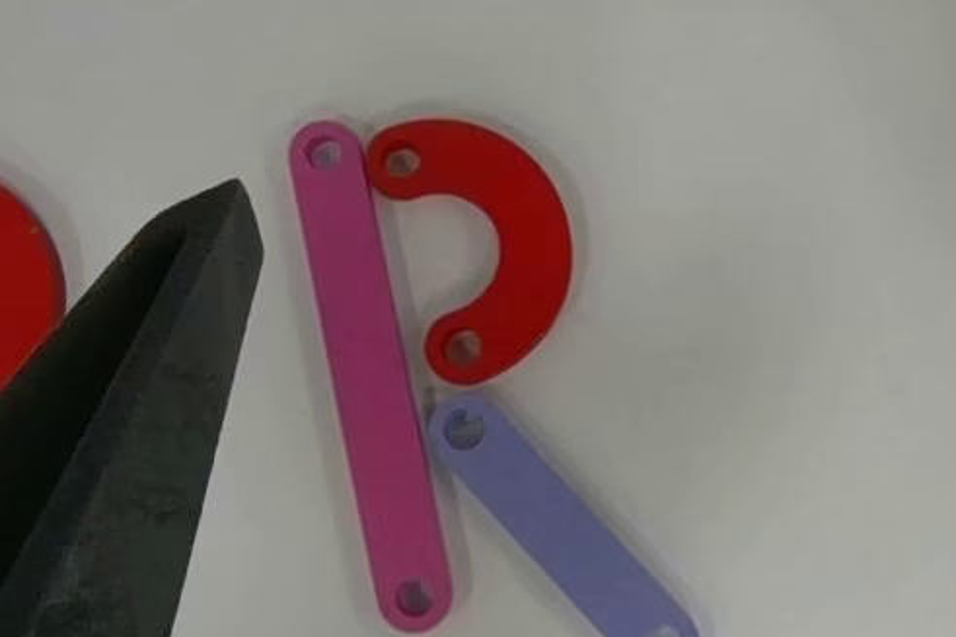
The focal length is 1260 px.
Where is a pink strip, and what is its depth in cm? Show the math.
Position in the image: (328, 156)
Edges: (318, 123), (422, 630)
Size in the image = sqrt((422 - 318)^2 + (630 - 123)^2) = 518 px
Real size ≈ 13.1 cm
Distance from the camera = focal length * real size / size in the image = 1260 * 13.1 / 518 = 31.9 cm
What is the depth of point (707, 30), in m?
0.34
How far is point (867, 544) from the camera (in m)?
0.32
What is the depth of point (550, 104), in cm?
33.8
